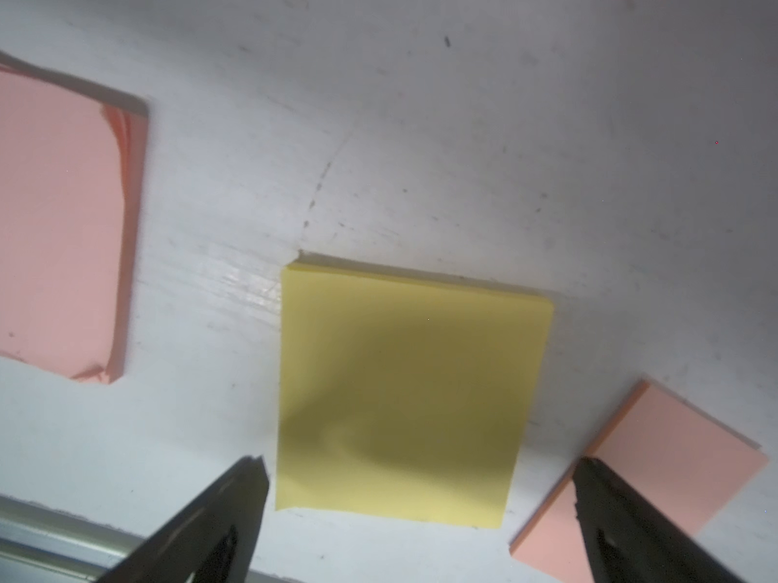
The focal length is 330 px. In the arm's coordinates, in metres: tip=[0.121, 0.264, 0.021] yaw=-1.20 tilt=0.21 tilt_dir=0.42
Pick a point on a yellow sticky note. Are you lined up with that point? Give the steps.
Yellow sticky note: pixel (411, 361)
Going straight down, the gripper lands at: (413, 449)
Gap right in the image ≈ -0.001 m
Gap up in the image ≈ 0.030 m
Image right, in the arm's axes = (cos(yaw), sin(yaw)) = (cos(-1.20), sin(-1.20)) = (0.362, -0.932)
Image up, in the arm's axes = (-sin(yaw), cos(yaw)) = (0.932, 0.362)
Move = gap right · image right + gap up · image up = -0.001 · (0.362, -0.932) + 0.030 · (0.932, 0.362) = (0.028, 0.012) m
New position = tip + move = (0.121, 0.264) + (0.028, 0.012) = (0.149, 0.276) m
Length of the move = √(0.028² + 0.012²) = 0.030 m
Lined up (within 0.02 m)? 0.030 ≥ 0.02, so no
